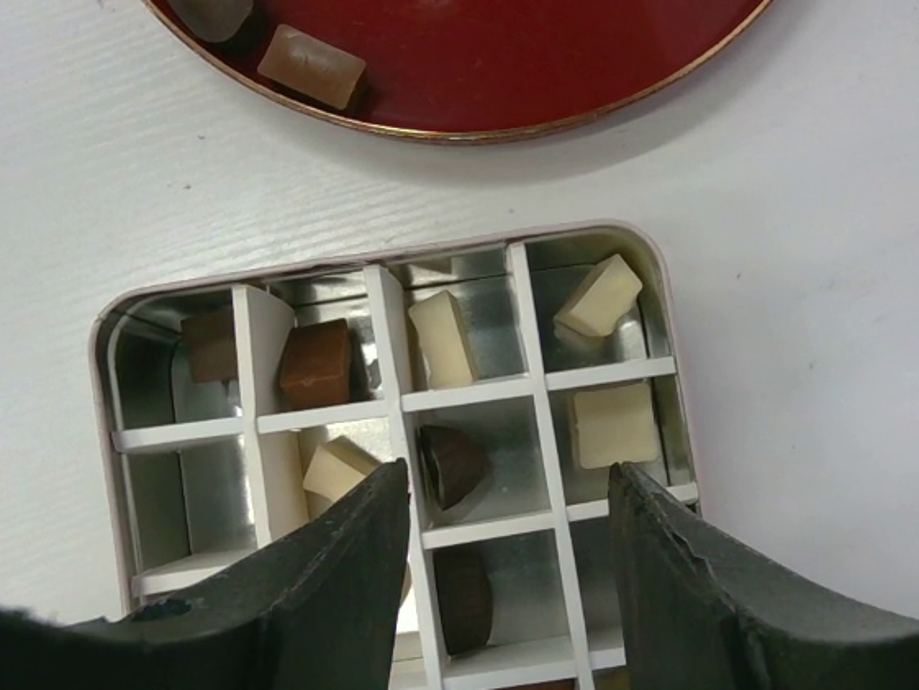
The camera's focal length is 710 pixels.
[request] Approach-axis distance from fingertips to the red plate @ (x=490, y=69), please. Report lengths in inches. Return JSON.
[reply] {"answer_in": 8}
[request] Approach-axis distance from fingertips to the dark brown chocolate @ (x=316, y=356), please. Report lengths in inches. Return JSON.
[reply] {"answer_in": 3}
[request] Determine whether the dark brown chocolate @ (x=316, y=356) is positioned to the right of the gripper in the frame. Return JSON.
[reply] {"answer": false}
